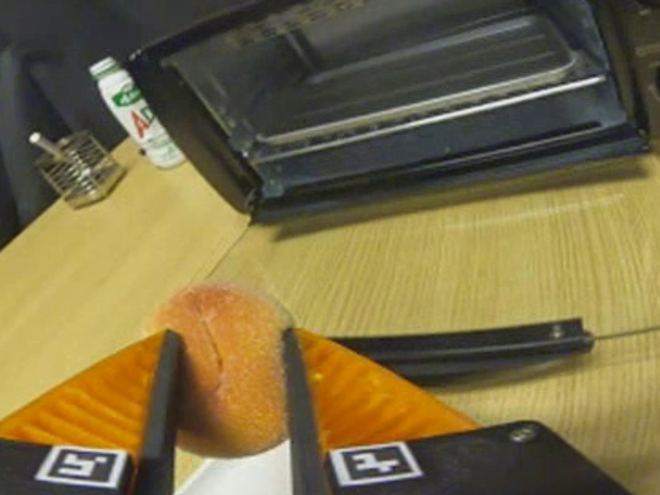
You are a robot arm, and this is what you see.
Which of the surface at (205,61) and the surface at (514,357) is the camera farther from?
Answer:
surface at (205,61)
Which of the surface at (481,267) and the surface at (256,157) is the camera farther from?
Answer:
surface at (256,157)
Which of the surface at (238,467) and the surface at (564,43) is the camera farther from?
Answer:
surface at (564,43)
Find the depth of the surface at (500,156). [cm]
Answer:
33.8
